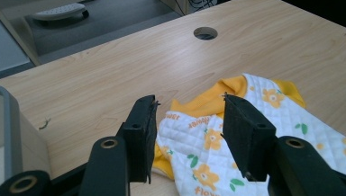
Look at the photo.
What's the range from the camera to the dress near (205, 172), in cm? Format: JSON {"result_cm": 20.7}
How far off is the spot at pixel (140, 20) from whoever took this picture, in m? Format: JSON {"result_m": 1.531}
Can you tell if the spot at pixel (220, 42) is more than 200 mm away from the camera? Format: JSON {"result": true}
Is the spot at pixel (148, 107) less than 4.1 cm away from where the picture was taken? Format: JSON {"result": false}
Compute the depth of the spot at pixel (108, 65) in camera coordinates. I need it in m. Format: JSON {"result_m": 0.343}
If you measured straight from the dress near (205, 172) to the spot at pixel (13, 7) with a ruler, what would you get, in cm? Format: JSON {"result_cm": 126.3}
